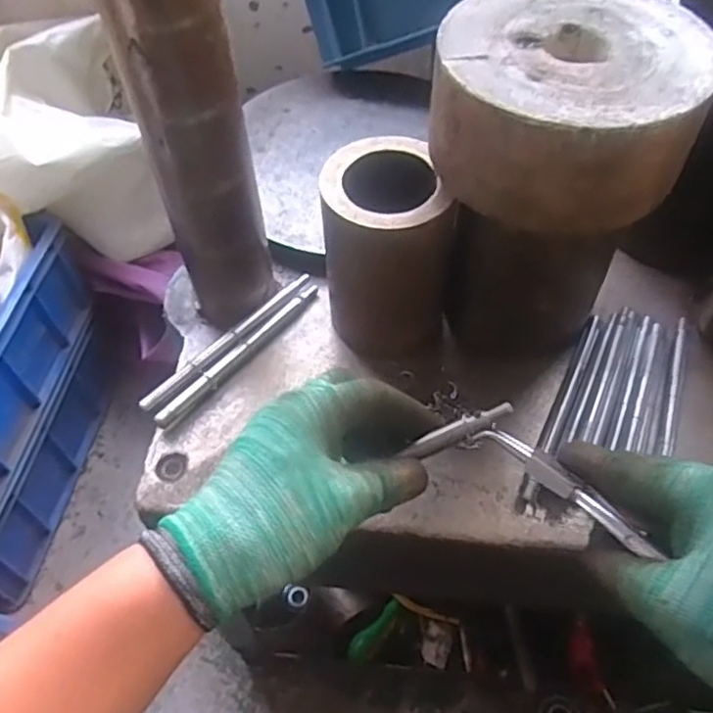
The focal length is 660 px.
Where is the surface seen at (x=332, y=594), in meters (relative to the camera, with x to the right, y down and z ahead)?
(-0.028, 0.276, 0.764)

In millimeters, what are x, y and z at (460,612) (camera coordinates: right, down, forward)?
(121, 297, 766)

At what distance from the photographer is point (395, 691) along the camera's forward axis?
29.76 inches

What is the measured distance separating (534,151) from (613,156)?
3.7cm

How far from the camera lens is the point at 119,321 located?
91.6cm

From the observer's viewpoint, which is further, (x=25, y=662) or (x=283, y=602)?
(x=283, y=602)

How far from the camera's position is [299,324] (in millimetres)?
522

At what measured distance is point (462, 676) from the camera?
29.68 inches

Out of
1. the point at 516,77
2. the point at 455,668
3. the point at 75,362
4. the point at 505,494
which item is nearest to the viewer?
the point at 516,77

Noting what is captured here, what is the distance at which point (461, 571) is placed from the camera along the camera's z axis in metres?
0.765

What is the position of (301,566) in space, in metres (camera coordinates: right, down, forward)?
(-0.025, 0.097, 0.304)

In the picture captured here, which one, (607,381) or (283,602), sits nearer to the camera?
(607,381)

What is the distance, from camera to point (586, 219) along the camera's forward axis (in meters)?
0.356

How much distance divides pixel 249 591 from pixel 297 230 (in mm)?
333

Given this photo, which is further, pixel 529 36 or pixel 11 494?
pixel 11 494

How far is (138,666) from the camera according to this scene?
0.953 feet

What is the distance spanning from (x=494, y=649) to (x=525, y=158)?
1.997 feet

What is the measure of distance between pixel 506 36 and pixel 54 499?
794mm

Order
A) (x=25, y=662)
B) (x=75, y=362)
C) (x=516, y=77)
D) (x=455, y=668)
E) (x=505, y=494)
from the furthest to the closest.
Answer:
(x=75, y=362), (x=455, y=668), (x=505, y=494), (x=516, y=77), (x=25, y=662)

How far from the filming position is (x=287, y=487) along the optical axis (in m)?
0.306

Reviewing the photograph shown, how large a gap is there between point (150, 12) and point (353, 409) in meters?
0.222

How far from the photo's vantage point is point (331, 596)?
29.99 inches

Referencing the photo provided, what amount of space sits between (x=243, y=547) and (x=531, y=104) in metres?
0.248
